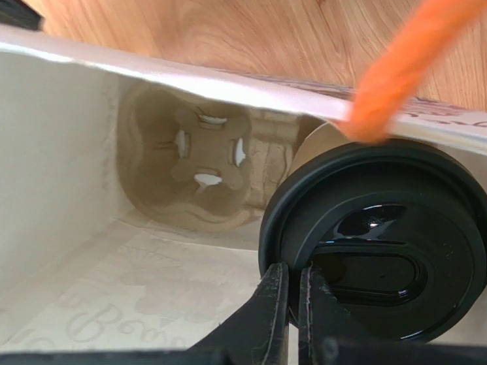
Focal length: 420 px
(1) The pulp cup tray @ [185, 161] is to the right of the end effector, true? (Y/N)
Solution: N
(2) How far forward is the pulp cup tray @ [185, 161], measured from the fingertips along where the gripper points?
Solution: approximately 5.9 inches
